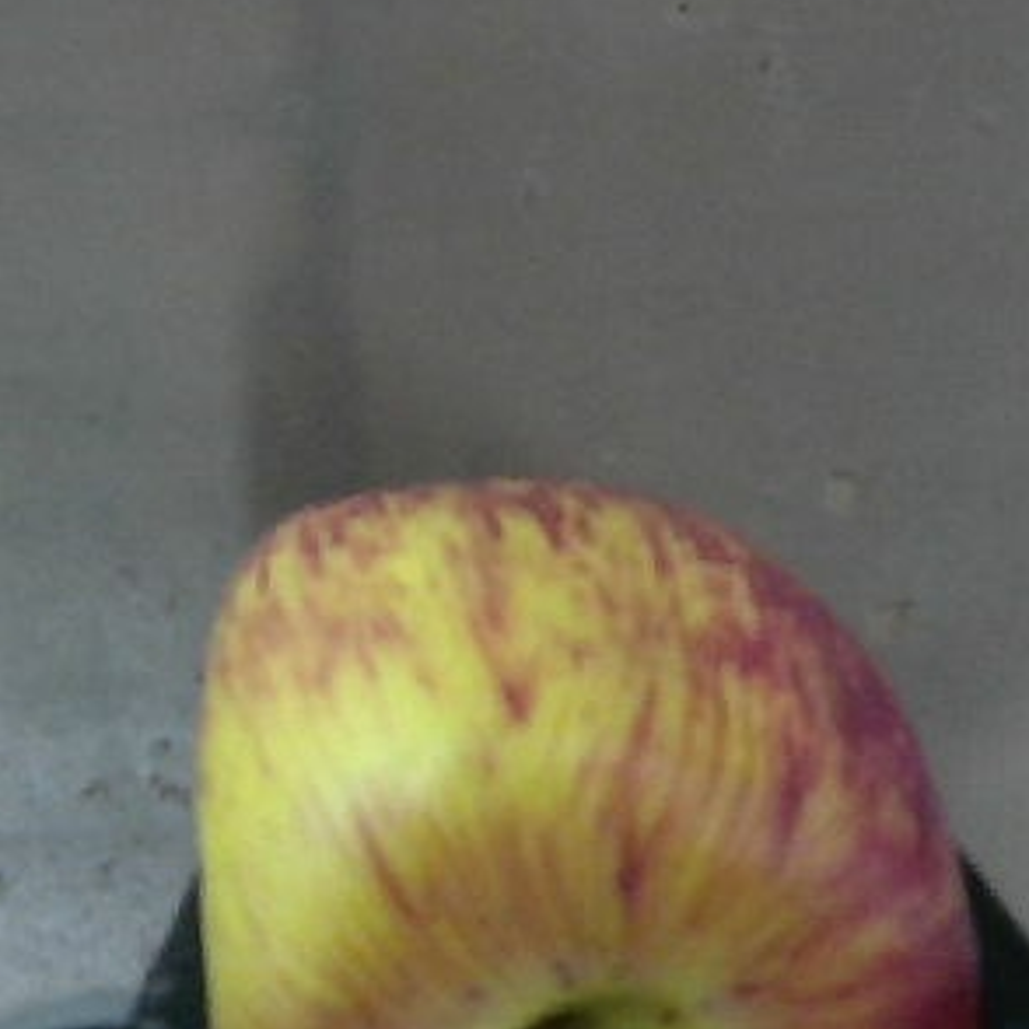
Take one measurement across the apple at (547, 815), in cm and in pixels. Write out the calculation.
True size ~ 5.1 cm
Opposite edges: (197, 815), (939, 815)
Size in pixels = 939 - 197 = 742 px
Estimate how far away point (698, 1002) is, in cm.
10.3
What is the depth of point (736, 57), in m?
0.159
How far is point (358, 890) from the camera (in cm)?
10.1
